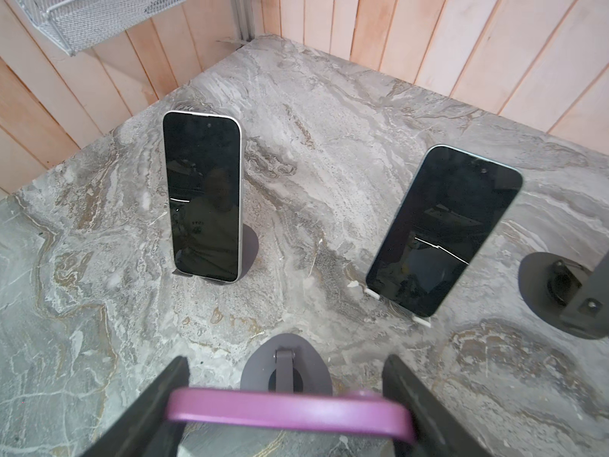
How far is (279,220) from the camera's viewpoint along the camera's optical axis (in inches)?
13.31

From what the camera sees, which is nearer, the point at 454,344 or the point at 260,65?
the point at 454,344

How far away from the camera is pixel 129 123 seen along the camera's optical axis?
44.2 centimetres

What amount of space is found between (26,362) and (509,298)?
515 mm

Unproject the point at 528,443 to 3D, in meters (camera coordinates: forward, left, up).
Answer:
(0.232, -0.184, -0.166)

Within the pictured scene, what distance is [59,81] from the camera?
40.2 centimetres

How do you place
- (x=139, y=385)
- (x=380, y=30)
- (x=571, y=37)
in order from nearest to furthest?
(x=139, y=385) < (x=571, y=37) < (x=380, y=30)

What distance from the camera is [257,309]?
0.28 meters

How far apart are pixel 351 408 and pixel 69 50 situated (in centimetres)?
46.6

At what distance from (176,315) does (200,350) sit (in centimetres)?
4.7

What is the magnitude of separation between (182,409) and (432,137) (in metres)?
0.45

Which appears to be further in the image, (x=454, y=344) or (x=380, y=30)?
(x=380, y=30)

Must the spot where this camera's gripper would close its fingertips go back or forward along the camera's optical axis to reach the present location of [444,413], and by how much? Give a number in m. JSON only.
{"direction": "back", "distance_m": 0.024}

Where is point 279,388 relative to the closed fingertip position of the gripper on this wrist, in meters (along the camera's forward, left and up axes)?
(0.128, 0.013, -0.081)

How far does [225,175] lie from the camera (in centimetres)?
21.4

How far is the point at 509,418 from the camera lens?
0.784ft

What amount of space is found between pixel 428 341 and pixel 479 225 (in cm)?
11.9

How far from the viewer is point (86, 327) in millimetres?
267

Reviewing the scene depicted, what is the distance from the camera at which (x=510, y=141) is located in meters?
0.41

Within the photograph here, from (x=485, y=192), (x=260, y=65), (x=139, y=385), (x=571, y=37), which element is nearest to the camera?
(x=485, y=192)

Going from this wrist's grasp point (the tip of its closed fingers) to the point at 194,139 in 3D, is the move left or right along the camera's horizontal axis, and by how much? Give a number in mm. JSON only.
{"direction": "left", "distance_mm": 84}

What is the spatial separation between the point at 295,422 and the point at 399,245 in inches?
8.31

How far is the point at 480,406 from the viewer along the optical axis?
0.24 m

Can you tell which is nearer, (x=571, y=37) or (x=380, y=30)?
(x=571, y=37)

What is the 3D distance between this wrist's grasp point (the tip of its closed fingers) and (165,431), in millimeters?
39

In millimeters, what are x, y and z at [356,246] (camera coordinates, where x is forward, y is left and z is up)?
(319, -61, -20)

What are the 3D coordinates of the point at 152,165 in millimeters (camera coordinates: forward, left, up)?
(389, 245, 94)
